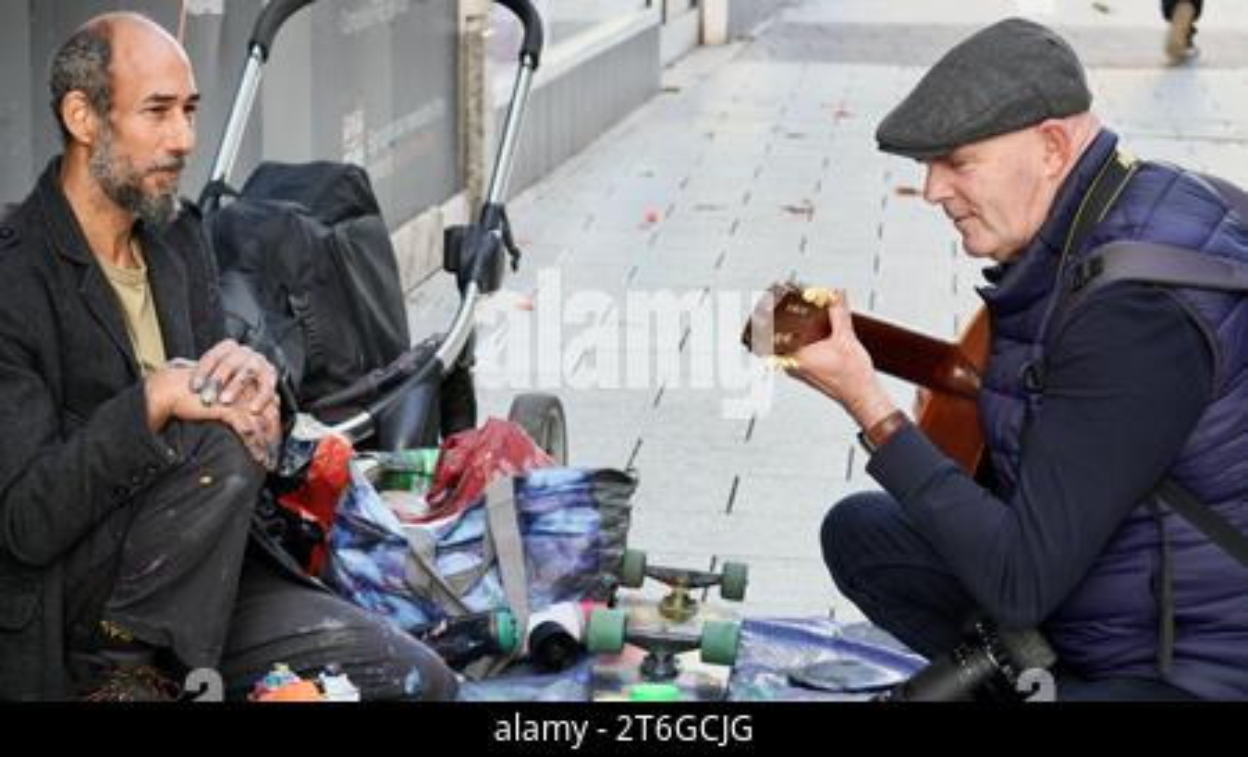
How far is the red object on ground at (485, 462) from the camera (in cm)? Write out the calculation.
Edges: (418, 519), (545, 451)
Physical size ≈ 29.8 cm
Size in pixels = √((545 - 418)² + (519 - 451)²) = 144 px
Focal length ≈ 2550 px
Distance from the camera = focal length × physical size / size in pixels = 2550 × 29.8 / 144 = 527.7 cm
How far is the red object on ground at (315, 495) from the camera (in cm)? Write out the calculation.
Edges: (343, 435), (303, 568)
Physical size ≈ 27.0 cm
Size in pixels = √((343 - 303)² + (568 - 435)²) = 139 px
Distance from the camera = focal length × physical size / size in pixels = 2550 × 27.0 / 139 = 495.3 cm
